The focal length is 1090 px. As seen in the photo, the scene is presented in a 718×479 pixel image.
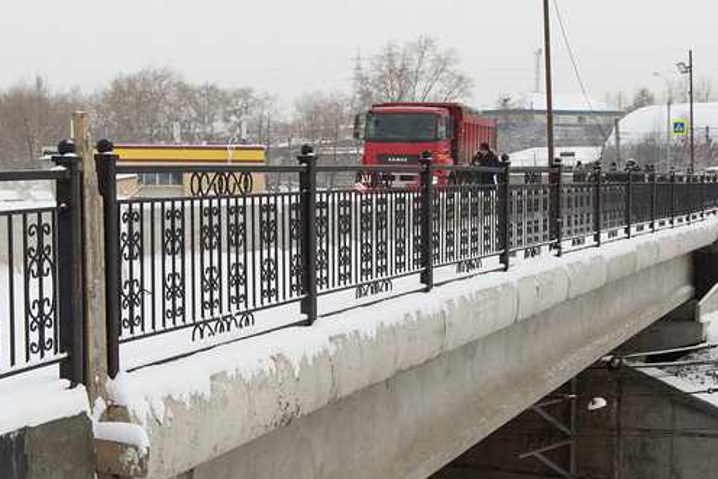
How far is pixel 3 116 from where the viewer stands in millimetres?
43804

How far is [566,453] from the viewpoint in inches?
782

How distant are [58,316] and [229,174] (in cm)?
157

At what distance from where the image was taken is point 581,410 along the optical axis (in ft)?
66.3

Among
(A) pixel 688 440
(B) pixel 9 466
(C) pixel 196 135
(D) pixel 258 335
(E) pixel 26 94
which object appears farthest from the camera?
(C) pixel 196 135

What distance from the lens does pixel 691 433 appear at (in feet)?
65.8

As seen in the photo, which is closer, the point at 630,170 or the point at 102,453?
the point at 102,453

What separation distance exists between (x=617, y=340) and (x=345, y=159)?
32.8 meters

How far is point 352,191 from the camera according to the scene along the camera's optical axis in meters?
7.66

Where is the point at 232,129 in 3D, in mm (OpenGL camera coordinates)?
(-7496, 6469, -64858)

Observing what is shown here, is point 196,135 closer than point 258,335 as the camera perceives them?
No

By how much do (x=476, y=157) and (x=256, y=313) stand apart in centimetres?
1673

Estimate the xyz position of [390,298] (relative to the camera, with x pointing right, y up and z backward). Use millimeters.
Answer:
(230, -441, -8056)

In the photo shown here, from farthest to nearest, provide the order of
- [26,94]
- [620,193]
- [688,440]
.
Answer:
[26,94], [688,440], [620,193]

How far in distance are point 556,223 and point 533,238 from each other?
0.68m

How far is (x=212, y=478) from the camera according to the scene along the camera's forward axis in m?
5.83

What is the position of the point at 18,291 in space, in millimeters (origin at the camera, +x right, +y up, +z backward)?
(-3513, -537, -11151)

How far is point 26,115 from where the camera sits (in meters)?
41.4

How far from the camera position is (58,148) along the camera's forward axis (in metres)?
4.83

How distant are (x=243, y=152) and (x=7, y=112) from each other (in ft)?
51.7

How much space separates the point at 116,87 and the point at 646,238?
44804mm

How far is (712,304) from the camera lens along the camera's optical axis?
23230mm

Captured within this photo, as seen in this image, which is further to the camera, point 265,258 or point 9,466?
point 265,258
